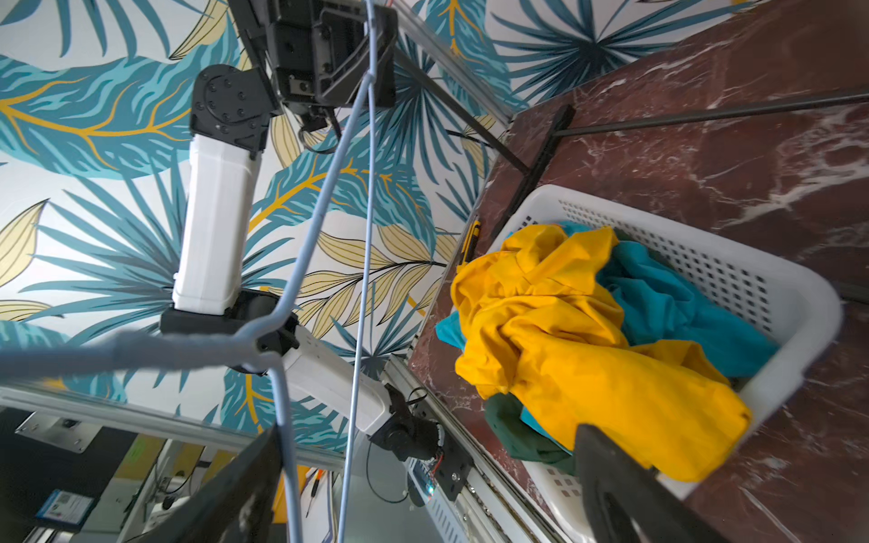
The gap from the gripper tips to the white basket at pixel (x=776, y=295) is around 30.8 centimeters.
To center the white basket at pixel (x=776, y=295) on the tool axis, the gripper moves 27.1 centimeters right and 3.6 centimeters down.
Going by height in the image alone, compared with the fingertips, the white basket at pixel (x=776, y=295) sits higher.
